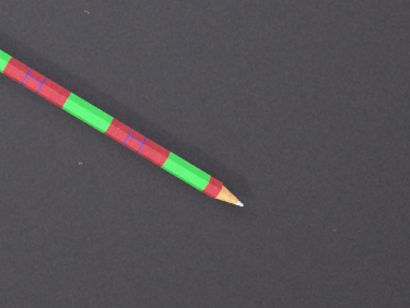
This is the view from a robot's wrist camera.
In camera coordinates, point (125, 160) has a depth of 329 millimetres.
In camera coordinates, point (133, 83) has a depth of 318 millimetres.
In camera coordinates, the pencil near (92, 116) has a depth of 313 millimetres.
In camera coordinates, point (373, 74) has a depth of 323 millimetres.
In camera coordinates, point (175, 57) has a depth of 315 millimetres.
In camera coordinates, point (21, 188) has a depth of 330 millimetres.
